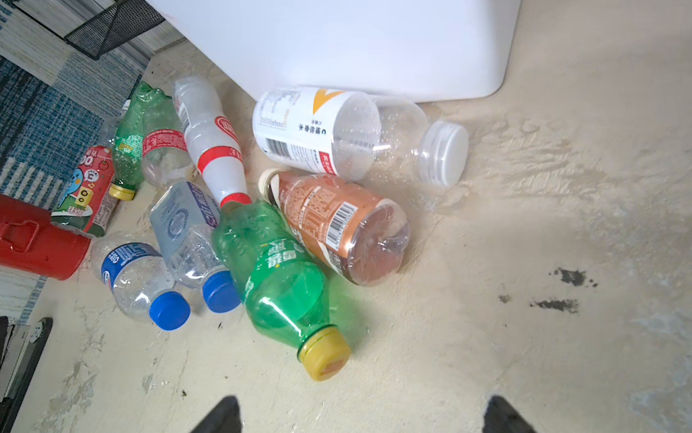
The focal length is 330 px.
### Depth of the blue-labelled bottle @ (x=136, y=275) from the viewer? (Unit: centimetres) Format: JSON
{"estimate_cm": 33.2}

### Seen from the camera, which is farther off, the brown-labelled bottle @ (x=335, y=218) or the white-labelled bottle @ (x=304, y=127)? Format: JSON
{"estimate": "white-labelled bottle"}

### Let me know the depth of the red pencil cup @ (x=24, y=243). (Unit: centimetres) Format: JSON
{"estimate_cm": 47.9}

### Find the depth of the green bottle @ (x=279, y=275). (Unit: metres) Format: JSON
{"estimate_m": 0.228}

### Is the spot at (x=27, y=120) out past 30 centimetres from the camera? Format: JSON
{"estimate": true}

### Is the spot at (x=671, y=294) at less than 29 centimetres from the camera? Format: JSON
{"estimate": true}

